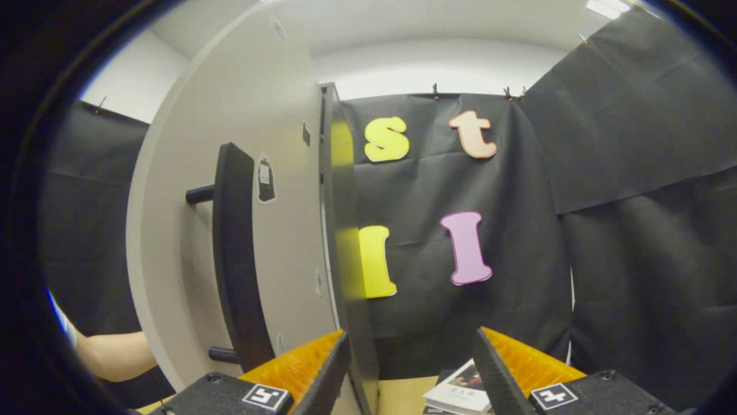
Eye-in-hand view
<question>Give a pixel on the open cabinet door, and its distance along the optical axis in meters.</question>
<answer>(276, 216), 0.24 meters</answer>
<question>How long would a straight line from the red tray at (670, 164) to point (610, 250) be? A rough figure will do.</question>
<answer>Can't see any red tray.</answer>
